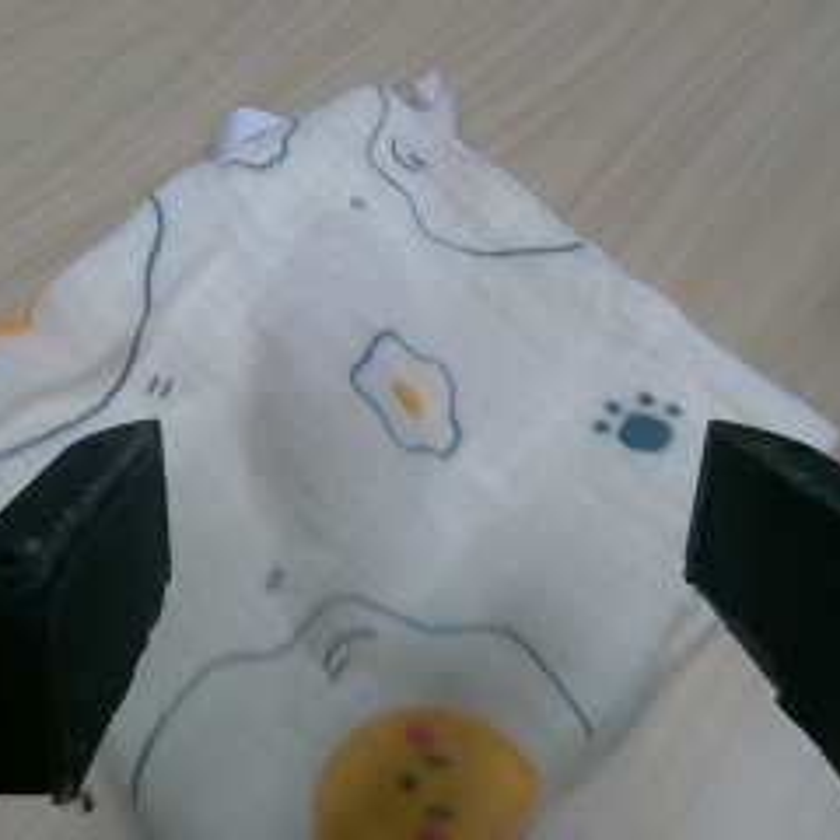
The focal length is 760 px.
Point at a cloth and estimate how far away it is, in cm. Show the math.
Position in the image: (432, 393)
Endpoints: (166, 187), (585, 757)
Apparent size = sqrt((585 - 166)**2 + (757 - 187)**2) = 707 px
Real size ~ 14.8 cm
Distance from the camera = focal length * real size / apparent size = 760 * 14.8 / 707 = 15.9 cm
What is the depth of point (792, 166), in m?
0.23
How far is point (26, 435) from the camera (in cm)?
15.5
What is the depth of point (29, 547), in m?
0.07
